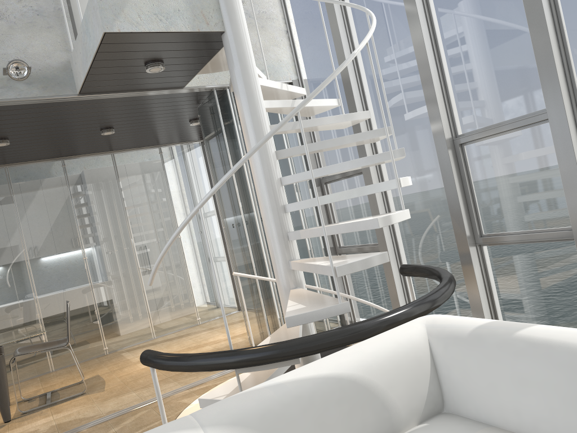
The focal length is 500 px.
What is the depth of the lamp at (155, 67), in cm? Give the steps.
Edge pixels: (145, 69), (164, 66)
Actual size ≈ 15.1 cm
Apparent size = √((164 - 145)² + (69 - 66)²) = 19 px
Distance = focal length × actual size / apparent size = 500 × 15.1 / 19 = 397.4 cm
